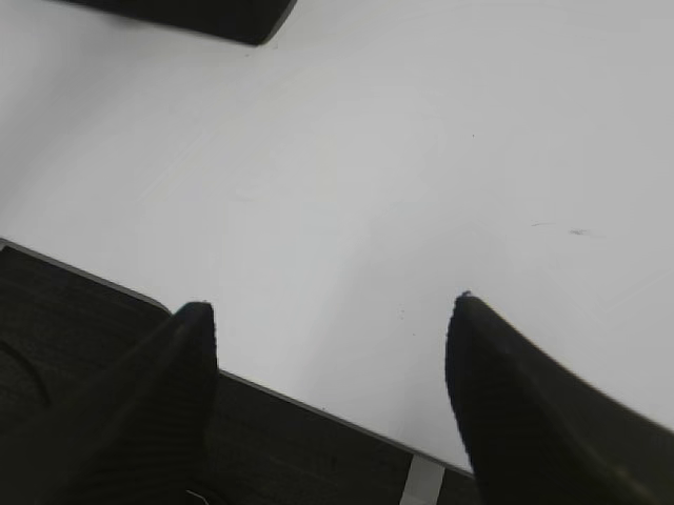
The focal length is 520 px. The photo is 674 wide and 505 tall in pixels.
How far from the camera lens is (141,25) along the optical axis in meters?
0.373

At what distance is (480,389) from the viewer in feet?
0.328

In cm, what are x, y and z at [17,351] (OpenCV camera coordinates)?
(-59.1, 21.8, 95.6)

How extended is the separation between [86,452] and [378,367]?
201mm

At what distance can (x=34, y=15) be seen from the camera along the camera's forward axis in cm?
38.7

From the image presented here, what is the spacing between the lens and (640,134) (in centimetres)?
32.4

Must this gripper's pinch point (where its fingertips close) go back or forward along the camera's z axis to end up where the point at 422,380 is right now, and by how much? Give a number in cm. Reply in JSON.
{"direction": "forward", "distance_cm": 13.2}

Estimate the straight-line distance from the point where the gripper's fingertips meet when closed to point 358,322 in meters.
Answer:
0.146

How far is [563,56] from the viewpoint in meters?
0.354

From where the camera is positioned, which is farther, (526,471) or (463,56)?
(463,56)

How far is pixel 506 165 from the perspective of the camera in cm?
31.2

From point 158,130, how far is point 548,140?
9.49 inches

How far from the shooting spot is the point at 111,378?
85 millimetres

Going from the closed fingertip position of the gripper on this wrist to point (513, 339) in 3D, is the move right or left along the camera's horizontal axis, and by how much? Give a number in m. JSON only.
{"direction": "right", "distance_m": 0.034}

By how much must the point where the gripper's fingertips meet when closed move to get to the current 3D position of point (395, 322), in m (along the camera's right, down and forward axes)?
(0.030, 0.021, 0.145)

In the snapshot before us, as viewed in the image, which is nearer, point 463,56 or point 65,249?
point 65,249

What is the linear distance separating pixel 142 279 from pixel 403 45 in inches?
9.00

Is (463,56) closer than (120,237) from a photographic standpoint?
No

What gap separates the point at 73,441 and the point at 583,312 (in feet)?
0.850

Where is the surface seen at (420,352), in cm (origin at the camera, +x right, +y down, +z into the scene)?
(4.1, 6.0, 25.9)

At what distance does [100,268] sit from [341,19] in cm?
23.2

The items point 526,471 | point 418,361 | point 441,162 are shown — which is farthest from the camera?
point 441,162

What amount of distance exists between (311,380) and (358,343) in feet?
0.097

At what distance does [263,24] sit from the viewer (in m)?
0.348

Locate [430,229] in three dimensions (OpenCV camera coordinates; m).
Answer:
(0.051, -0.002, 0.290)

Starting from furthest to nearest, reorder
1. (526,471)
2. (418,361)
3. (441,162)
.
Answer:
(441,162) → (418,361) → (526,471)

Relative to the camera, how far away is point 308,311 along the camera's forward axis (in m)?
0.268
